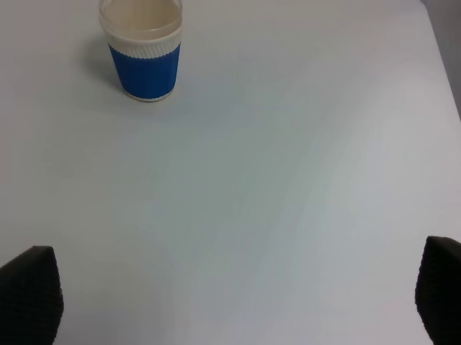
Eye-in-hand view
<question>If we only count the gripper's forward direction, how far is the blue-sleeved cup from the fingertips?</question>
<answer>about 0.232 m</answer>
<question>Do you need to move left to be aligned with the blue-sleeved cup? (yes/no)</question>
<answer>yes</answer>
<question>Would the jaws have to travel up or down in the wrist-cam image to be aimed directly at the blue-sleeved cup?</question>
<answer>up</answer>
